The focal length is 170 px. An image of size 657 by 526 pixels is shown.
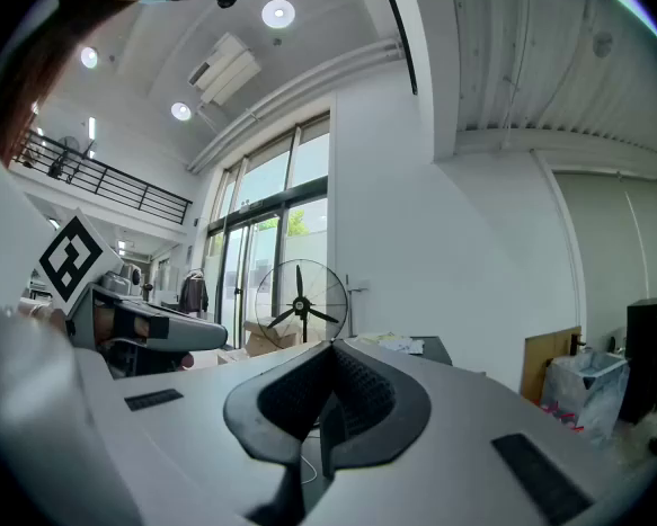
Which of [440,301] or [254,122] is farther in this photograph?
[254,122]

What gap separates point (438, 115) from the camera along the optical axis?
855 mm

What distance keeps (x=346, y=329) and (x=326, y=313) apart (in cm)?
22.1

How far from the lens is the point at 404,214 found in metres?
1.387

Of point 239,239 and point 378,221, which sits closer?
point 378,221

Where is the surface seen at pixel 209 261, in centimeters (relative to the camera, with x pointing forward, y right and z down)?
(331.7, -259.3, -0.5)

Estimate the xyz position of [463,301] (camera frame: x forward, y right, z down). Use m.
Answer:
(1.081, 1.033, 0.306)

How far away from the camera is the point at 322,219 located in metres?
2.123

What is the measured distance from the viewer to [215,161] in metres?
3.597

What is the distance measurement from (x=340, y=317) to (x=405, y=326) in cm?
52.8

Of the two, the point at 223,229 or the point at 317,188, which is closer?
the point at 317,188

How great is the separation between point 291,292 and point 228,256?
5.761 feet

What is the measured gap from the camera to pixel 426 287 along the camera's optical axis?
4.031 feet

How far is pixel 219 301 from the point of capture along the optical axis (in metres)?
2.867

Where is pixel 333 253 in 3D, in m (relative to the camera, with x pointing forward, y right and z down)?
(1.644, 0.043, -0.087)

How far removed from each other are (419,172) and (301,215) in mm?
1568

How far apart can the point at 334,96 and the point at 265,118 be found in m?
1.538

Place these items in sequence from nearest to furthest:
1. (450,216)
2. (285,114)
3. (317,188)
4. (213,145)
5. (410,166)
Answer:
(450,216) < (410,166) < (317,188) < (285,114) < (213,145)

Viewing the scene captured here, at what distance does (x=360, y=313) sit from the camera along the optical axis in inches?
56.86

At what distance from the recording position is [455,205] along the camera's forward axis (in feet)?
3.897

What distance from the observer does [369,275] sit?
1458 mm

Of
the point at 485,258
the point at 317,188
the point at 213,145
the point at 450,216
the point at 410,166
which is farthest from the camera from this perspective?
the point at 213,145

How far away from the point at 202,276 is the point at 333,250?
8.978 ft
